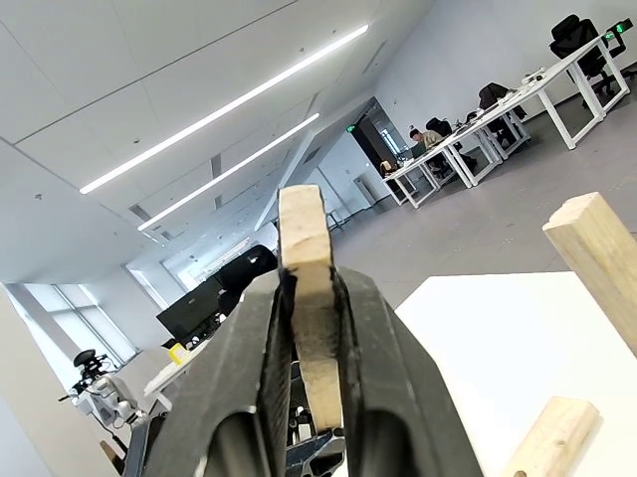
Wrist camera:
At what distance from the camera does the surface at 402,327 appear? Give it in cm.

~6.8 cm

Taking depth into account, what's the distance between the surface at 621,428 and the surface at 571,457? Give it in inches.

~2.0 in

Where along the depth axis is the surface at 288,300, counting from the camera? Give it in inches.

~3.1 in

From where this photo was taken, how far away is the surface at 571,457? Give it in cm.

~27.6 cm

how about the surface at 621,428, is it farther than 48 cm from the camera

no

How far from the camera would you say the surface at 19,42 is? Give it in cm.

~168.3 cm

